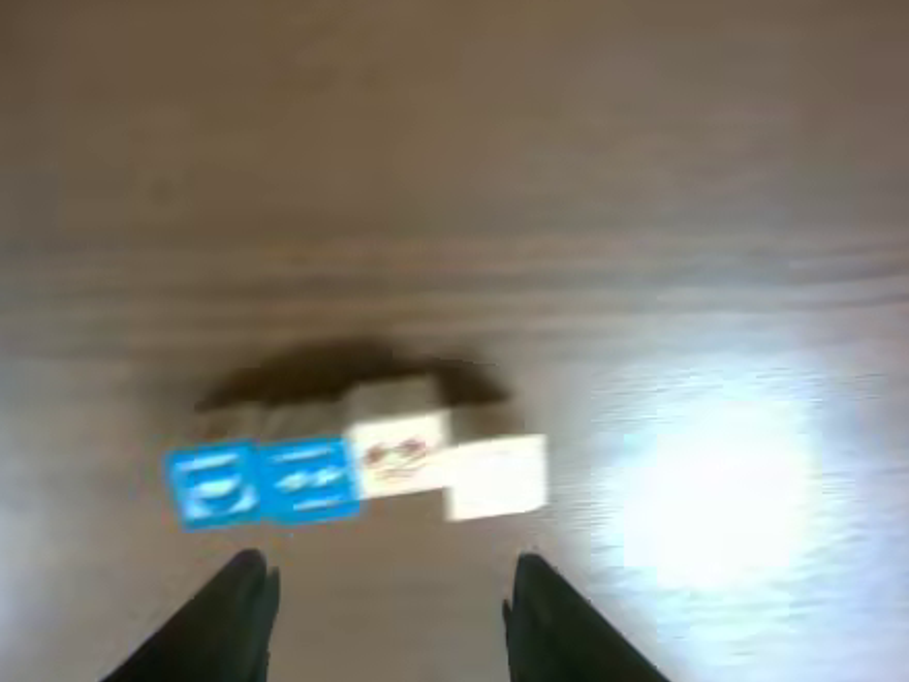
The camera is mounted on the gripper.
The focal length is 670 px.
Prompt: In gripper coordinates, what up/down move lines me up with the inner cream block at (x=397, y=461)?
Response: The gripper should go 5 centimeters down.

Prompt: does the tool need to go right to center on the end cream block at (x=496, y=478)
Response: Yes.

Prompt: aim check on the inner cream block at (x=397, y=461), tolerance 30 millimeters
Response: No.

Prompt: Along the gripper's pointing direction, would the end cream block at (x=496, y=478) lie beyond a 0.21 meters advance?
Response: No.

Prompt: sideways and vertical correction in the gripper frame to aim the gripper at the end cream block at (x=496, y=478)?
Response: Move 4 centimeters right and 6 centimeters down.

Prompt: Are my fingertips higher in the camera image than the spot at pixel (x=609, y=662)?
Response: Yes.

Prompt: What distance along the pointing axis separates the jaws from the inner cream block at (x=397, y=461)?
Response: 11 centimeters from the fingertips.

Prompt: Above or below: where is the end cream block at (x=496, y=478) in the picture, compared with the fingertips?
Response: The end cream block at (x=496, y=478) appears above the fingertips in the picture.

